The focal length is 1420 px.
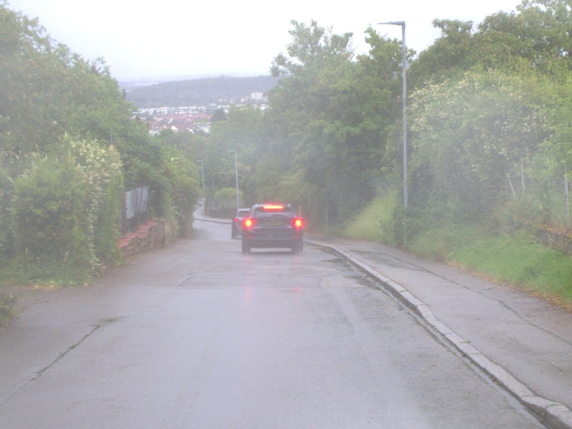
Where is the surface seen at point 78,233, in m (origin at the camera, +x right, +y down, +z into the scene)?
(-3.50, 0.32, 23.98)

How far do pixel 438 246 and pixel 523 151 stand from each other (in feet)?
14.3

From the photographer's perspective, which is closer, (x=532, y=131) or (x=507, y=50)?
(x=532, y=131)

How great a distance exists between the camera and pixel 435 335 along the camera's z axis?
51.1 feet

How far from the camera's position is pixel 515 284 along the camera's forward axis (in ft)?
70.0

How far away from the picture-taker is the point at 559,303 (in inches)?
706

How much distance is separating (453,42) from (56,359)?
2601 cm

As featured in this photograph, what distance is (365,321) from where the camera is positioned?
17456 millimetres

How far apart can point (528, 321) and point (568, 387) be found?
5.53m

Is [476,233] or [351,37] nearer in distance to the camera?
[476,233]

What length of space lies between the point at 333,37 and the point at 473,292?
4640 centimetres

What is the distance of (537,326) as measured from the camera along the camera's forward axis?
1593 cm

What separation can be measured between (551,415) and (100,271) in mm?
17380

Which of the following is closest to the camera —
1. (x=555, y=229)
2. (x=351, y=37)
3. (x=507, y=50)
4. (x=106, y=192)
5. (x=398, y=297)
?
(x=398, y=297)

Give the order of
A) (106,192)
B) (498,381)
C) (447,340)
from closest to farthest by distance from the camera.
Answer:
(498,381) → (447,340) → (106,192)

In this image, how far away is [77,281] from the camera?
23.6 metres

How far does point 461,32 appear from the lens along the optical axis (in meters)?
36.6

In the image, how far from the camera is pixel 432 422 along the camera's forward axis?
32.2 feet

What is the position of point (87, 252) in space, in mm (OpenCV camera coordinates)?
(-3397, 652, 24412)

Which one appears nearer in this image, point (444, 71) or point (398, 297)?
point (398, 297)

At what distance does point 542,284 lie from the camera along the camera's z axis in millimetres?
19709

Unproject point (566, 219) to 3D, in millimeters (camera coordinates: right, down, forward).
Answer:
(4627, 74, 23348)

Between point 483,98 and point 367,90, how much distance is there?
27.1 metres
